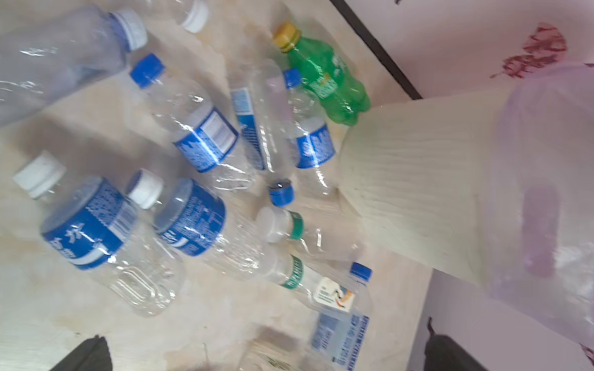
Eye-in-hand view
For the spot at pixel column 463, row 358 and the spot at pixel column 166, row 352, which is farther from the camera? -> the spot at pixel column 166, row 352
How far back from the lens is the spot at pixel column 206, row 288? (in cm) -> 39.9 centimeters
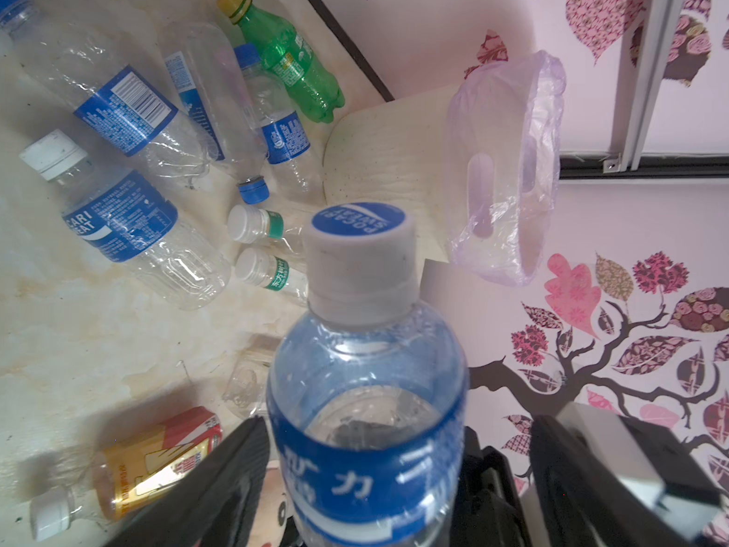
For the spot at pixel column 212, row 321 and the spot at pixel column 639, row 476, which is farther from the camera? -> the spot at pixel column 212, row 321
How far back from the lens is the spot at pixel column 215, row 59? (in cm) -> 30.3 centimeters
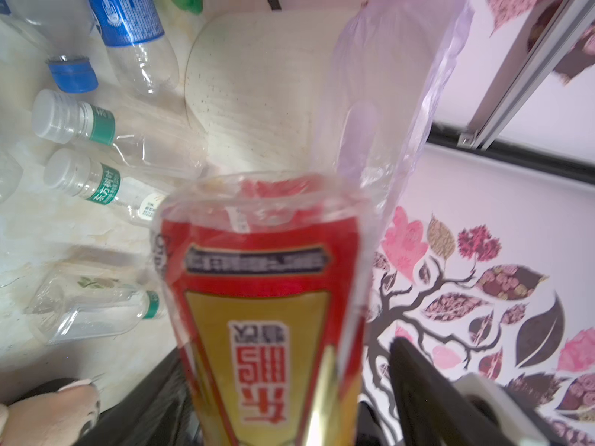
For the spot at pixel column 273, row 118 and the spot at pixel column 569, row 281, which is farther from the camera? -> the spot at pixel column 569, row 281
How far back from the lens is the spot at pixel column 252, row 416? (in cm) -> 6.6 centimeters
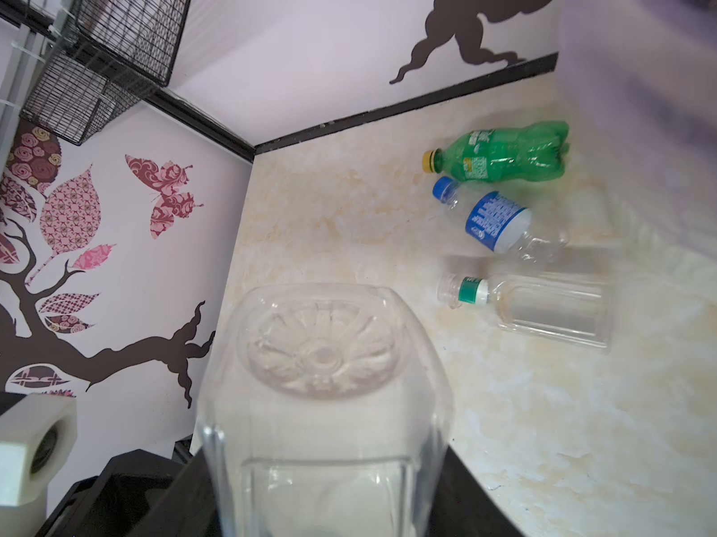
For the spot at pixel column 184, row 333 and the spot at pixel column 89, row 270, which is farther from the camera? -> the spot at pixel column 184, row 333
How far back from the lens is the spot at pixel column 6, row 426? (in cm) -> 11.0 centimeters
